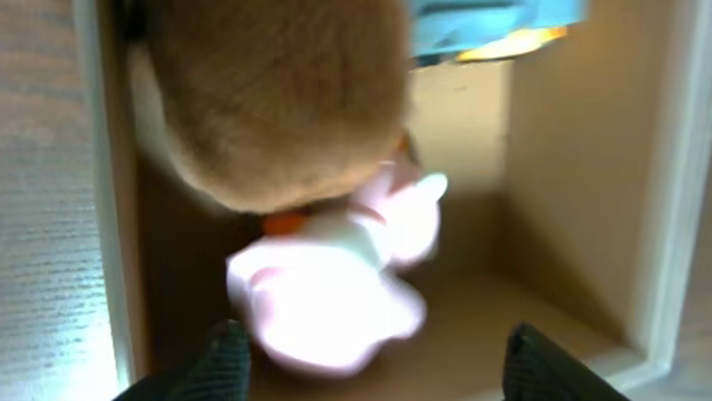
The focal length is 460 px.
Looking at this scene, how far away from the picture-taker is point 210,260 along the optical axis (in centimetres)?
20.3

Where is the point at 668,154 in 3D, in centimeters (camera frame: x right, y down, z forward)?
(11.4, -1.7, 16.2)

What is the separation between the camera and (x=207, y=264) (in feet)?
0.665

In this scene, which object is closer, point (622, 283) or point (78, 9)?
point (78, 9)

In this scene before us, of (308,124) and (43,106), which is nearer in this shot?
(308,124)

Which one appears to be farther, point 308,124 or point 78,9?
point 78,9

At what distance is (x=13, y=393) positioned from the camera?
188 millimetres

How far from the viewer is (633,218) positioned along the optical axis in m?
0.177

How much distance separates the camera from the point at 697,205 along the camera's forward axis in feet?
1.130

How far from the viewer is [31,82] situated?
0.540 ft

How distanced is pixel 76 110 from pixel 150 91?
1.06 inches

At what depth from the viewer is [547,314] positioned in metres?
0.213

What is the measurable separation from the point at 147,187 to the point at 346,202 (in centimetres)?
8.3

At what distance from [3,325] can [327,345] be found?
129 millimetres

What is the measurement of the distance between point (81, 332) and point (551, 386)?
7.52 inches

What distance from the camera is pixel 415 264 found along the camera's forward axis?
243 mm

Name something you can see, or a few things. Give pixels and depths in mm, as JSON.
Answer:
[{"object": "brown plush toy", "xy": [281, 71], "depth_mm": 118}, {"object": "pink toy", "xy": [334, 281], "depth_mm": 153}]

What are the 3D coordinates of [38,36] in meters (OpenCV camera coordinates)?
(-0.113, -0.059, 0.162)
